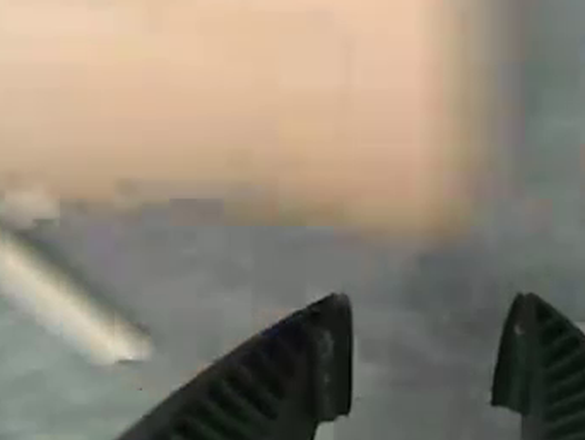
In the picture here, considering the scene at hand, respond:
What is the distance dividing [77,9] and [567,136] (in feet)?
0.348

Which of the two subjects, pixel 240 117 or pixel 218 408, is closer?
pixel 218 408

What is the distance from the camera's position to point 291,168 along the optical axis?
0.531ft

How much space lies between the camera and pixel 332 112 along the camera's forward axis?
0.529ft

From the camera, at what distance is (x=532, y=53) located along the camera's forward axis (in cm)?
16.6

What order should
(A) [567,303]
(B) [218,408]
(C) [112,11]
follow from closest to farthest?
(B) [218,408], (C) [112,11], (A) [567,303]

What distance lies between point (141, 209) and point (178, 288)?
0.018m

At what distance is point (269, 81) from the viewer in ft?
0.519

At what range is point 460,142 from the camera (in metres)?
0.166

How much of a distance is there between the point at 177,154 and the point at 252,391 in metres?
0.063

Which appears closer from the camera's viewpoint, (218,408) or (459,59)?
(218,408)

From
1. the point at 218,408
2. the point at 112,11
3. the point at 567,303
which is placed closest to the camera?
the point at 218,408

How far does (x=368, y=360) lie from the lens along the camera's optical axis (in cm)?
17.2

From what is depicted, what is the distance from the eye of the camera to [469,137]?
167mm

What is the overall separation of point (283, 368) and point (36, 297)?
0.065 meters

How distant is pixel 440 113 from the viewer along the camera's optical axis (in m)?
0.165

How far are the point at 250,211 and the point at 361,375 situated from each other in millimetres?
45

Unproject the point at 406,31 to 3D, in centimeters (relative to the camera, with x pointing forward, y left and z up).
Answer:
(16.1, -2.4, 4.0)

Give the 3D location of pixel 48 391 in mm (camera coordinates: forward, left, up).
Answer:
(163, 47, -34)

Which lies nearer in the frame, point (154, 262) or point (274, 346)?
point (274, 346)

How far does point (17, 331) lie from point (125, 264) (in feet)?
0.076

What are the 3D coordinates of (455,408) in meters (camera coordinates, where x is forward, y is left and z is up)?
(0.178, -0.038, -0.044)

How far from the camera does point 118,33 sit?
0.499 feet
